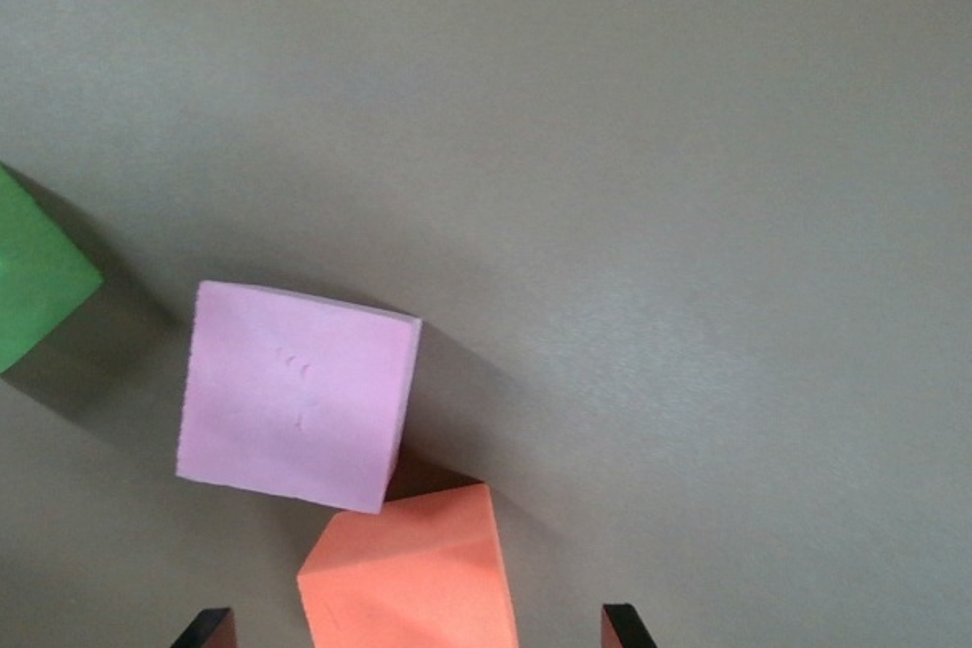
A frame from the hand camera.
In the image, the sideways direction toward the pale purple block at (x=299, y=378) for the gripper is left.
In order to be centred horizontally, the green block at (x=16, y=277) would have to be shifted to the right.
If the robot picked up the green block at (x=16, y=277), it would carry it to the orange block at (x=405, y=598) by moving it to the right in the frame.
